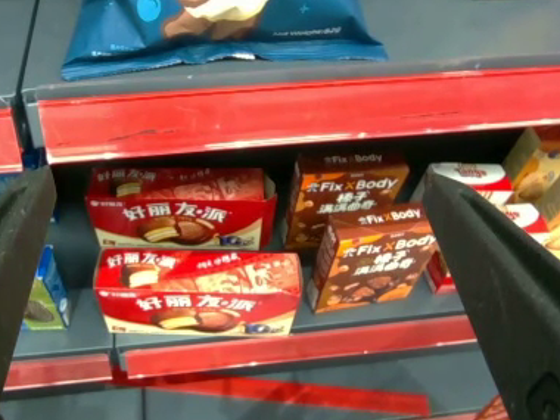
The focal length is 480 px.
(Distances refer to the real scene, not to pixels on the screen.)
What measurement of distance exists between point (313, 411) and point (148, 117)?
96.5 cm

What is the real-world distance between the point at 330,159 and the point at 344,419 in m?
0.688

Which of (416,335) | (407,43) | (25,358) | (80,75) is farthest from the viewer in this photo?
(416,335)

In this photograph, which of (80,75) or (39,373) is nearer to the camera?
(80,75)

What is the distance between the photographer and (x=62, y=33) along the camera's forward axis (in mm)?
326

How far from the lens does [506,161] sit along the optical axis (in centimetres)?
82.4

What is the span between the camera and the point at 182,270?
0.601m

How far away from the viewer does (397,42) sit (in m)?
0.372

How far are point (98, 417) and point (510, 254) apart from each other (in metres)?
1.016

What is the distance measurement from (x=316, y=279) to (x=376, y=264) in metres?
0.091

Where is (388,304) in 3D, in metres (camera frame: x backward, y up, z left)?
(-0.822, -0.152, -0.171)

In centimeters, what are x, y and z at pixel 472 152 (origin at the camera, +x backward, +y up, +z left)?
(-83.2, 9.4, -30.5)

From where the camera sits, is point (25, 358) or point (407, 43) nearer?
point (407, 43)

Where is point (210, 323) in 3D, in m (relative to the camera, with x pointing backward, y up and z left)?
(-0.683, -0.160, 0.101)

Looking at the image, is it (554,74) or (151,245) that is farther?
(151,245)

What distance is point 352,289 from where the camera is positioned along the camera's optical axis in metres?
0.753

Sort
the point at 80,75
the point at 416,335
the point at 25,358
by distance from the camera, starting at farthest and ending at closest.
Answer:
the point at 416,335
the point at 25,358
the point at 80,75

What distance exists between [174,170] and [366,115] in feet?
1.321

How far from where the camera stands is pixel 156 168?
68.2 centimetres

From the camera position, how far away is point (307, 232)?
0.746 m

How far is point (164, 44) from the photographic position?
0.296 meters

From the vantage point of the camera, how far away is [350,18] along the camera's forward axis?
322 mm

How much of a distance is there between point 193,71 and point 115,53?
2.04 inches
